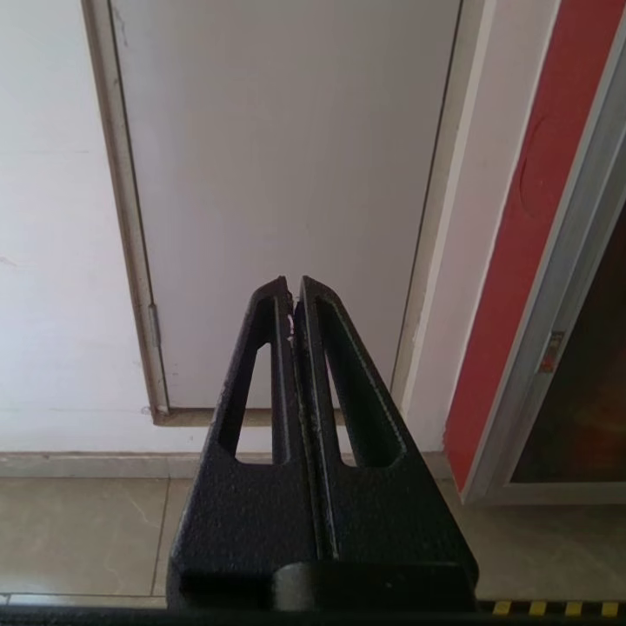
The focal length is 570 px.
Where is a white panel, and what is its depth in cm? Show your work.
Position in the image: (286, 173)
Edge pixels: (140, 203), (423, 203)
Apparent span = 423 - 140 = 283 px
Real span ~ 51.1 cm
Distance from the camera = focal length * real span / apparent span = 570 * 51.1 / 283 = 102.9 cm
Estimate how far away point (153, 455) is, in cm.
141.4
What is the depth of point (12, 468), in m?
1.43
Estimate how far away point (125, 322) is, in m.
1.16
